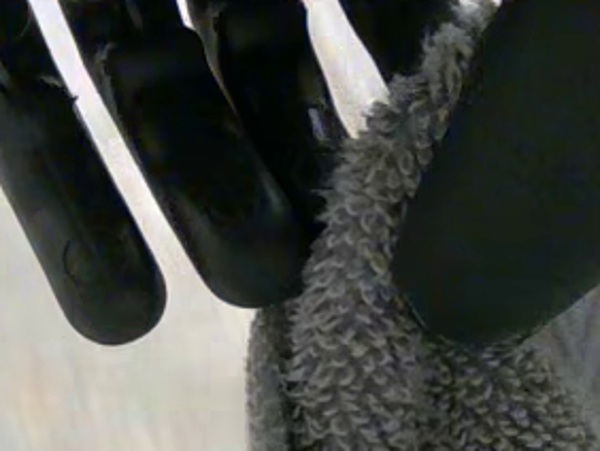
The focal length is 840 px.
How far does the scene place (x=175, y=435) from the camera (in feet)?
1.631

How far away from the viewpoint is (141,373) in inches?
20.18

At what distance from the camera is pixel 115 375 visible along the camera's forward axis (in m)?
0.511

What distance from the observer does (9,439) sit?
490 mm

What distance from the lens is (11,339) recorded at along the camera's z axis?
0.517 m
